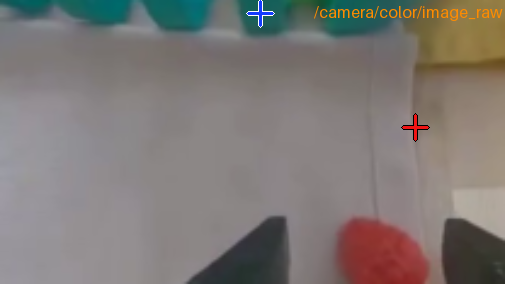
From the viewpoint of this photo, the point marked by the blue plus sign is 6 in away.
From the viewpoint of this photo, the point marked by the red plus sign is 6 in away.
